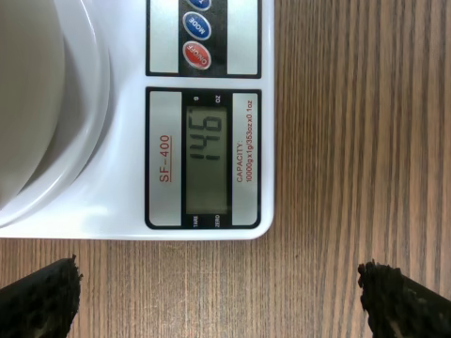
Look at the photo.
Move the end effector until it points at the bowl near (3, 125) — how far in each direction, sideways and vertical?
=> left: 0.058 meters, up: 0.048 meters
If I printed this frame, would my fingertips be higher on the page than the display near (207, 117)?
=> no
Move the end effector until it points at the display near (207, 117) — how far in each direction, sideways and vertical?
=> left: 0.010 meters, up: 0.030 meters
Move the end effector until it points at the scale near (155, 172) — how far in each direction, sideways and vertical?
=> left: 0.034 meters, up: 0.007 meters
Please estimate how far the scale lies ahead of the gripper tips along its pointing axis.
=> 0.059 meters
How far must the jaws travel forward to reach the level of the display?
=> 0.073 meters
